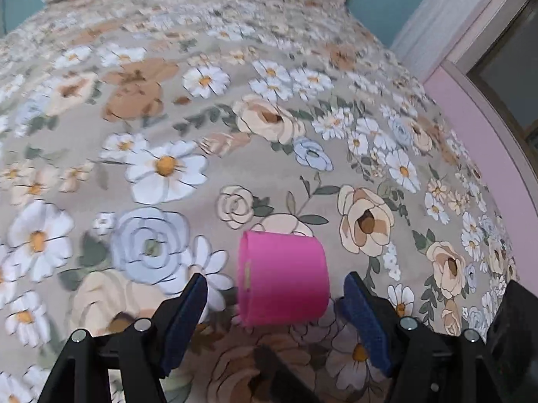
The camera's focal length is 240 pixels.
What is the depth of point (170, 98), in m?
0.237
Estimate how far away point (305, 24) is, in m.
0.564
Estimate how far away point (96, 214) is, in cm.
15.5
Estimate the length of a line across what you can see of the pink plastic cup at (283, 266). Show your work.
Physical span ≈ 6.1 cm
Edges: (283, 233), (284, 325)
Apparent span = √((284 − 283)² + (325 − 233)²) = 92 px
